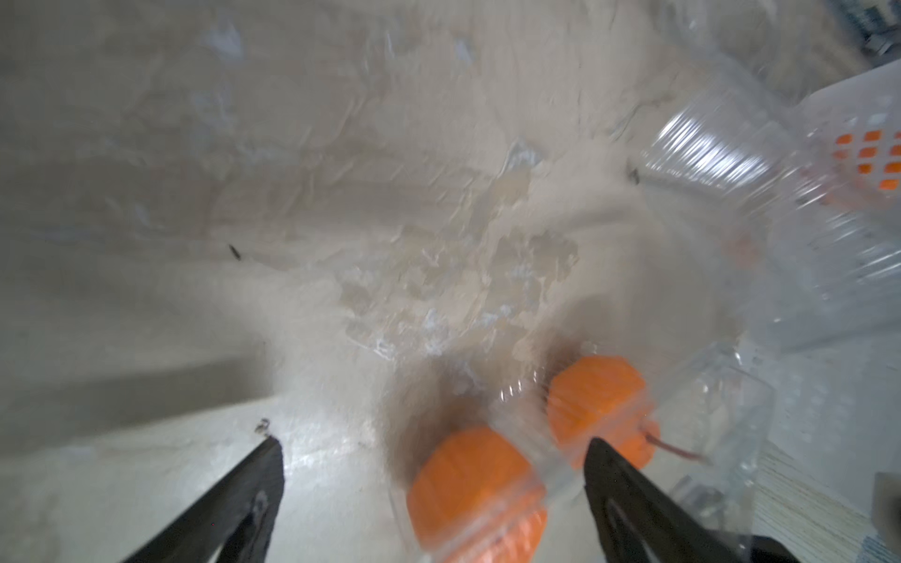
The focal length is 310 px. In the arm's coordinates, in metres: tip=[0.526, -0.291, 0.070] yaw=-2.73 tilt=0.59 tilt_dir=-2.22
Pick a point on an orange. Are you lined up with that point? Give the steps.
Orange: pixel (458, 482)
Going straight down, the gripper lands at: (385, 385)
Offset right in the image: about 0.022 m
Offset up in the image: about -0.037 m
Image right, in the arm's axes = (cos(yaw), sin(yaw)) = (cos(-2.73), sin(-2.73)) = (-0.916, -0.400)
Image up, in the arm's axes = (-sin(yaw), cos(yaw)) = (0.400, -0.916)
Move = offset right * image right + offset up * image up = 0.022 * (-0.916, -0.400) + (-0.037) * (0.400, -0.916) = (-0.035, 0.025) m
Goal = tip + move = (0.526, -0.291) + (-0.035, 0.025) = (0.491, -0.266) m
Distance to move = sqrt((-0.035)^2 + 0.025^2) = 0.043 m
Lined up (within 0.02 m)? 0.043 >= 0.02, so no
